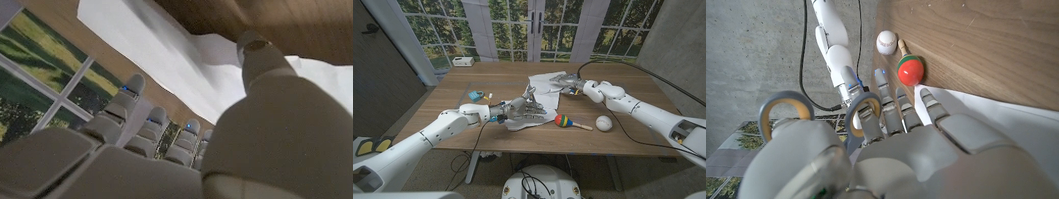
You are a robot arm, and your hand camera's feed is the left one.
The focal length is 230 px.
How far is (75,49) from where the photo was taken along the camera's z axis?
0.43 meters

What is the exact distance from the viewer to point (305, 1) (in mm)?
117

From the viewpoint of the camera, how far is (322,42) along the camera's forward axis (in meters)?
0.13

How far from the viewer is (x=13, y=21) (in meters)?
0.38

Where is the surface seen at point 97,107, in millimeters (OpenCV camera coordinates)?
(-147, 15, 455)

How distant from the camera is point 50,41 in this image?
0.40 m

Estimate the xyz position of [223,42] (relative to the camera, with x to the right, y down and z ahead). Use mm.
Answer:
(38, -41, 175)

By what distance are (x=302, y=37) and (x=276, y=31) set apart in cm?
1.7

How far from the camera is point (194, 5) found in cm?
16.9

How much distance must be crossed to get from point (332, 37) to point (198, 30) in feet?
0.33

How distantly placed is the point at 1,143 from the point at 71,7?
0.23 meters

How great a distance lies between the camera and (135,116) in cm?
50.4

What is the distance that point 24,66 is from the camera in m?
0.39

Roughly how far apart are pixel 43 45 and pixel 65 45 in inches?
1.27

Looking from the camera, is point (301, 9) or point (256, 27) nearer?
point (301, 9)

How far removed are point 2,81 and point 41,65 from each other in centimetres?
5.4

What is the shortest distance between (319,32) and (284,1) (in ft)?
0.09

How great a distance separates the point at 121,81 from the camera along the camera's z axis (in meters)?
0.48

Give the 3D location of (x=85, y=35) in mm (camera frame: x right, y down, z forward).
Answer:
(-129, -85, 350)
